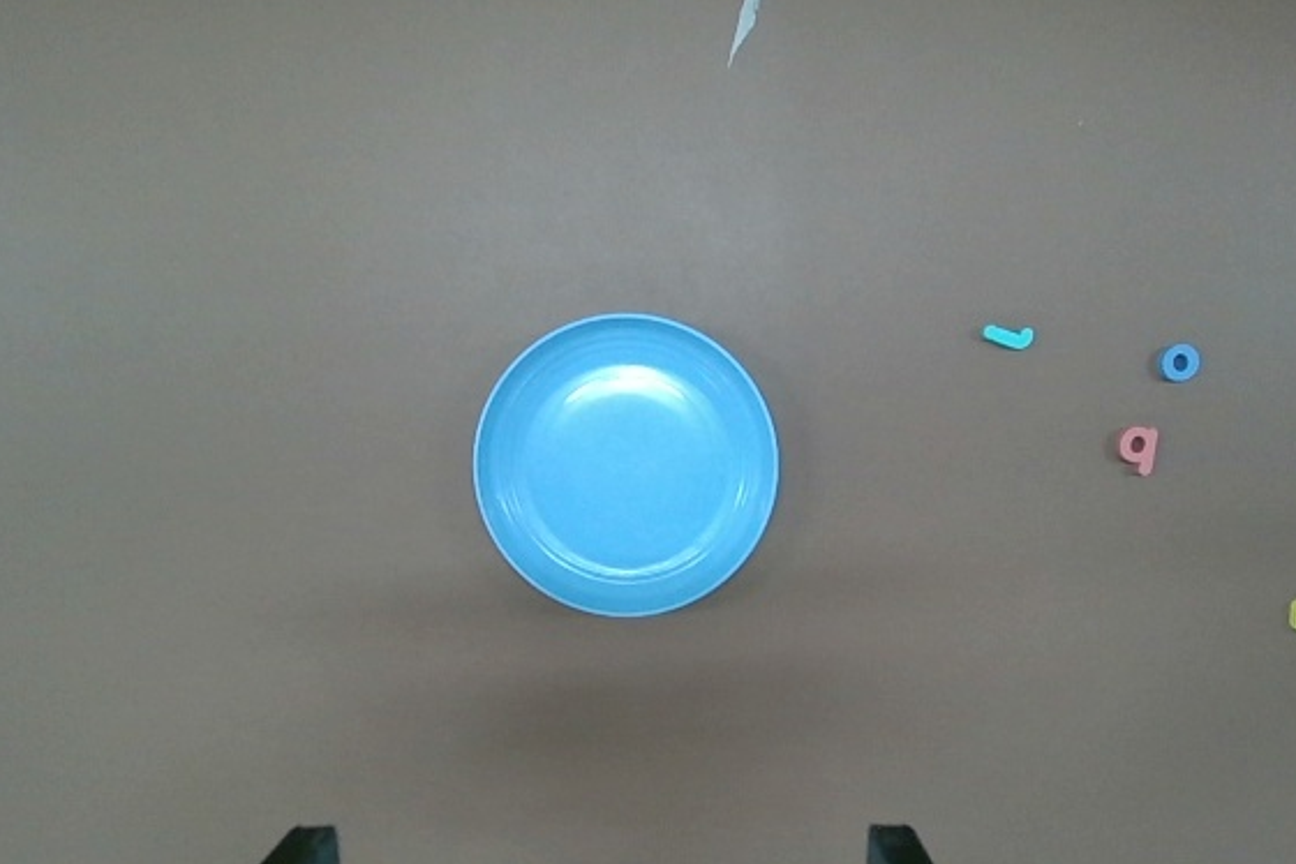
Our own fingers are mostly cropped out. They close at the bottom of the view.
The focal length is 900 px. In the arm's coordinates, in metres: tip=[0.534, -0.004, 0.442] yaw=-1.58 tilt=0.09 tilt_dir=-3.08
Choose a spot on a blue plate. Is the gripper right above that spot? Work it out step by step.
Blue plate: at (627, 449)
Where the gripper would land: (643, 484)
Gap right in the image ≈ -0.010 m
Gap up in the image ≈ 0.024 m
Image right, in the arm's axes = (cos(yaw), sin(yaw)) = (cos(-1.58), sin(-1.58)) = (-0.009, -1.000)
Image up, in the arm's axes = (-sin(yaw), cos(yaw)) = (1.000, -0.009)
Move = gap right × image right + gap up × image up = -0.010 × (-0.009, -1.000) + 0.024 × (1.000, -0.009) = (0.024, 0.010) m
Goal = tip + move = (0.534, -0.004) + (0.024, 0.010) = (0.558, 0.006) m
Length of the move = √(0.024² + 0.010²) = 0.026 m
Lined up (within 0.02 m)? 0.026 ≥ 0.02, so no
